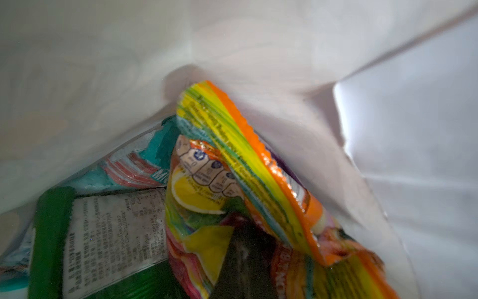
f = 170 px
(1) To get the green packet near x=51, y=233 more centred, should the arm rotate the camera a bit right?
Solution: no
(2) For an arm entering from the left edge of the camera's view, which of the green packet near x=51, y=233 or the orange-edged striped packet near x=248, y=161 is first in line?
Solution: the green packet
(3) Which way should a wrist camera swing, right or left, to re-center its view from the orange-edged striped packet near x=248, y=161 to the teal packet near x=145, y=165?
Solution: left
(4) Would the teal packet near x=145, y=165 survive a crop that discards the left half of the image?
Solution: no
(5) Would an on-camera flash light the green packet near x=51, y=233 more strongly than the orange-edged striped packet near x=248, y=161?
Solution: no
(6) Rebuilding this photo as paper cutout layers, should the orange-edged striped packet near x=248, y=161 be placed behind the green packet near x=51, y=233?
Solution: no
